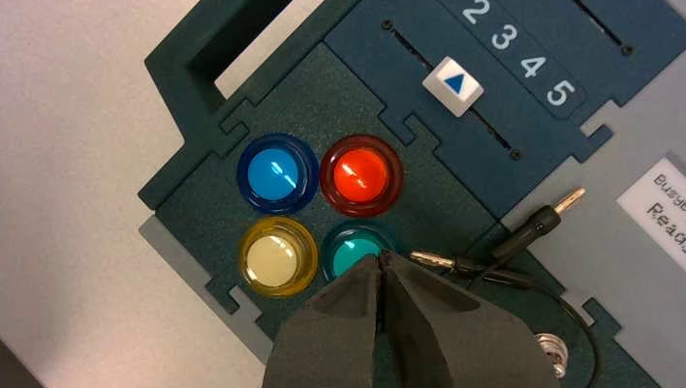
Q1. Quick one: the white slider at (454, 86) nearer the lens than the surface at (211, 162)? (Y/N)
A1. Y

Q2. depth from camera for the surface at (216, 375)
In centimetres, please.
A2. 27 centimetres

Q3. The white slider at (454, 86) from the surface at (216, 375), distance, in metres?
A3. 0.23 metres

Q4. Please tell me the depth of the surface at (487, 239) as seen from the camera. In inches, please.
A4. 6 inches

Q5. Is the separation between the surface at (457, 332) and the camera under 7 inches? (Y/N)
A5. Y

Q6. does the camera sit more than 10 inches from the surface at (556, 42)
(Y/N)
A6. N

